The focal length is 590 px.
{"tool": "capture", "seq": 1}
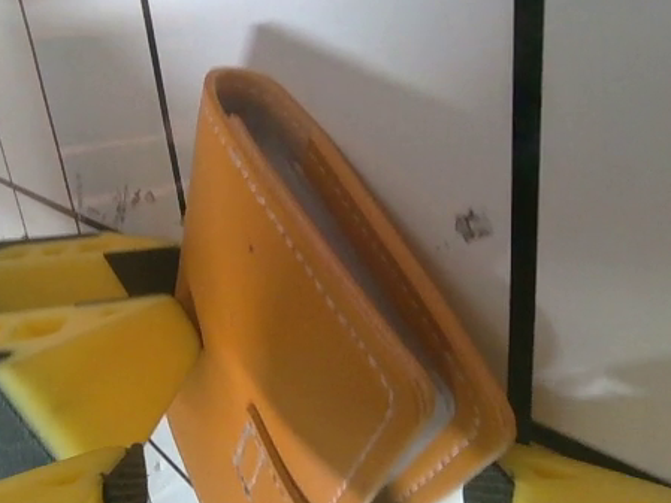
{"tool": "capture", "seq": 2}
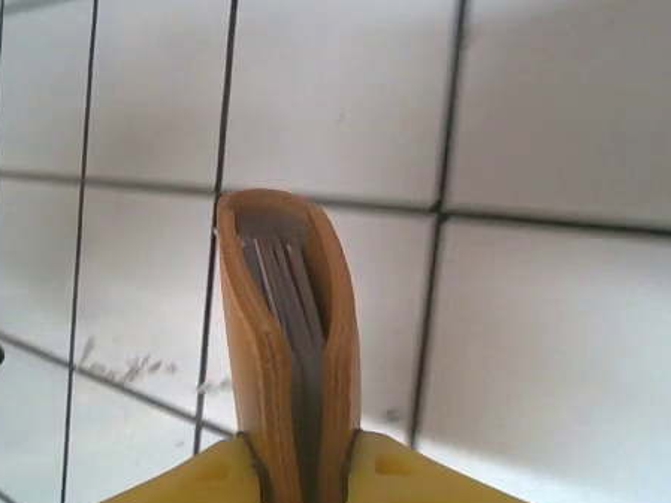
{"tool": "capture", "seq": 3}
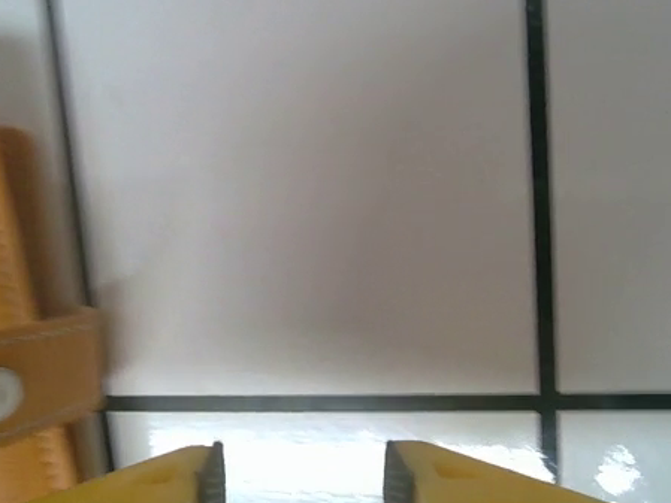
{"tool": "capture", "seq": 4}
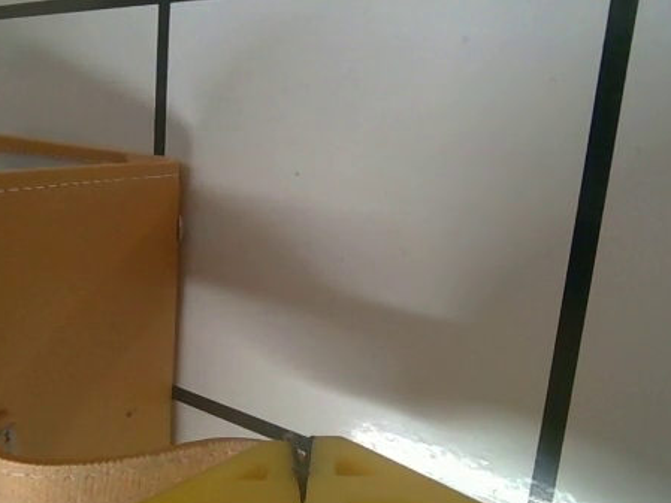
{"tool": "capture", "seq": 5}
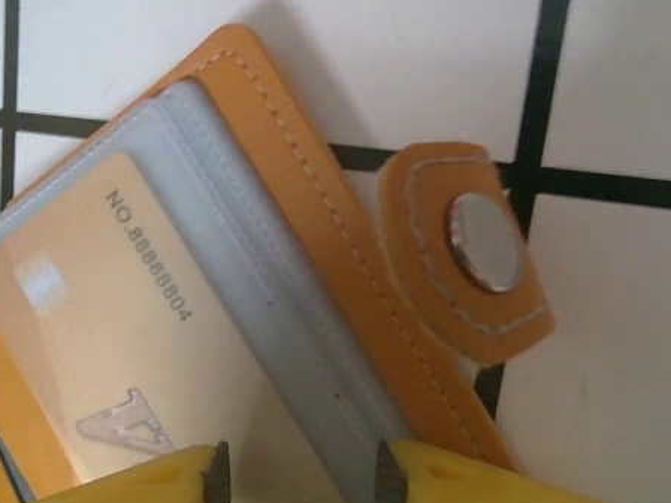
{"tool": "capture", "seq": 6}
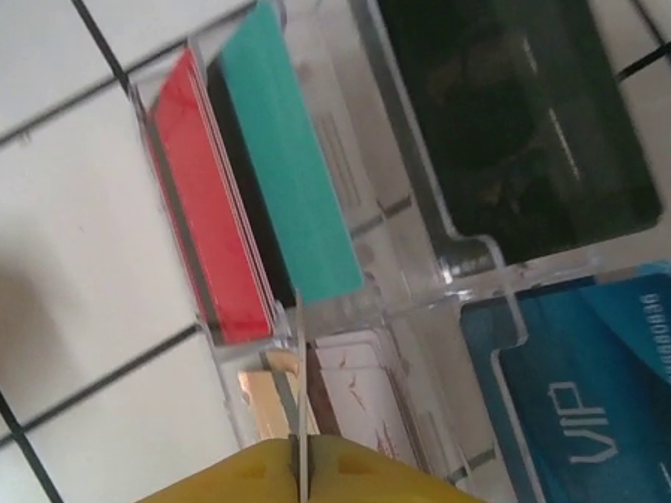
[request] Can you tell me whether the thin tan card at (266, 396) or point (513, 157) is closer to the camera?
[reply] Point (513, 157)
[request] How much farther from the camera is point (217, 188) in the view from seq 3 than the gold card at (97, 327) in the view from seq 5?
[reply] 2.6 centimeters
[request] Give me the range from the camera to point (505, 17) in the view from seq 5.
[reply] 8.7 centimeters
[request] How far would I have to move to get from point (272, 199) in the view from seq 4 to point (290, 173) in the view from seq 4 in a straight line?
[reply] 0.7 centimeters
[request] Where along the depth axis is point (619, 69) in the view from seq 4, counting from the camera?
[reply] 9.5 centimeters
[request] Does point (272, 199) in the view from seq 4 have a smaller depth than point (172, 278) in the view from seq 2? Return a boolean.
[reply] True
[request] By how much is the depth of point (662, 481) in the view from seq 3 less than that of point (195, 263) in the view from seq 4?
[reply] 2.4 centimeters
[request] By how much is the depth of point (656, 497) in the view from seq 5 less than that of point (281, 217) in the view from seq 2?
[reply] 2.6 centimeters
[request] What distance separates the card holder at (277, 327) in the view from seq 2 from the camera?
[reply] 9.2 centimeters
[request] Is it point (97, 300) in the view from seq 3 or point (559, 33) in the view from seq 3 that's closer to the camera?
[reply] Point (559, 33) in the view from seq 3
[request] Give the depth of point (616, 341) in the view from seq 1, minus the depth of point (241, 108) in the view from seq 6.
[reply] -10.3 centimeters
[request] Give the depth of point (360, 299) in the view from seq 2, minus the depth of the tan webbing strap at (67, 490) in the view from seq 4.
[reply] 12.6 centimeters
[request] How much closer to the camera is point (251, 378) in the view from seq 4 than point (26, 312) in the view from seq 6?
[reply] 7.3 centimeters
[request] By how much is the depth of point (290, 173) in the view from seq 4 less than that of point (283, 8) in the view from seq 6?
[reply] 3.3 centimeters
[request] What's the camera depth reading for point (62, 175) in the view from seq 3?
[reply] 12.9 centimeters
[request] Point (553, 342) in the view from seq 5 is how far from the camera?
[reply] 9.1 centimeters
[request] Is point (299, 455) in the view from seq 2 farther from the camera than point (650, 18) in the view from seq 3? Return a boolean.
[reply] False
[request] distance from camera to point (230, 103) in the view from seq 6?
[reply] 18.0 centimeters
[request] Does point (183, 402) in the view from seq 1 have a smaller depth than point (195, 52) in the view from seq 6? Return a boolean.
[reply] True
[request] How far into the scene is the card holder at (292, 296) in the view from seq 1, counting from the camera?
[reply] 9.2 centimeters
